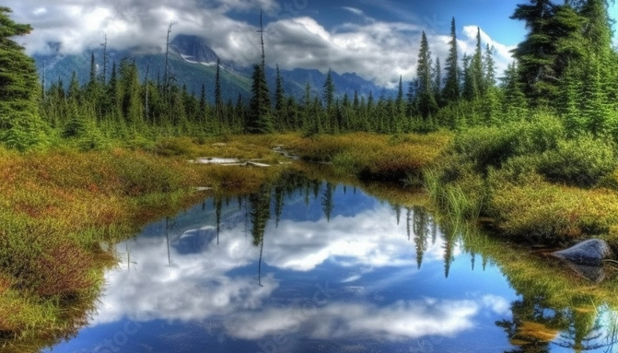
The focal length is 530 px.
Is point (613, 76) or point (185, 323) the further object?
point (613, 76)

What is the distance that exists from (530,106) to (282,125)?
47013mm

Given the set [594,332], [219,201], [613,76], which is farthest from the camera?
[613,76]

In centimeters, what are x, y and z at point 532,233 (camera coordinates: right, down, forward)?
(592, 151, 1386)

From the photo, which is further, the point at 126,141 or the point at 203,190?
the point at 126,141

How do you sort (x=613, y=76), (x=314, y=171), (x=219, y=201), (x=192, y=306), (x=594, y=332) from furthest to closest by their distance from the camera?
(x=314, y=171)
(x=613, y=76)
(x=219, y=201)
(x=192, y=306)
(x=594, y=332)

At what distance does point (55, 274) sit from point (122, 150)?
1805cm

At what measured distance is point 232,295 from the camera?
1041 cm

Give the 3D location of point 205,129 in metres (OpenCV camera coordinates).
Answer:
(-12.60, -5.77, 65.53)

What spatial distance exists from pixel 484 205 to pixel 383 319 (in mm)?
9877

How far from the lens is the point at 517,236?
14.4m

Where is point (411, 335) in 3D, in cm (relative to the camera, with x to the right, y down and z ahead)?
(164, 255, 848)

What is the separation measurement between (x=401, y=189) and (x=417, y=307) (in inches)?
664

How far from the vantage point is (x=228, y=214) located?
18.8 metres

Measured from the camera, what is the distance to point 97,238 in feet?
45.8

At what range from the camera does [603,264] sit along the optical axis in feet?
37.2

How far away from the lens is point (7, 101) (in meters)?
25.3

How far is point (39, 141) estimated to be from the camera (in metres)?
22.6

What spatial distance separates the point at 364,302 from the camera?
1006cm

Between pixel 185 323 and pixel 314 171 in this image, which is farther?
pixel 314 171

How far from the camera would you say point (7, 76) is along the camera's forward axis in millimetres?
25523

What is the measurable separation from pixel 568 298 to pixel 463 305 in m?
1.94

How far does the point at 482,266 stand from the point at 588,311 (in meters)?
3.34
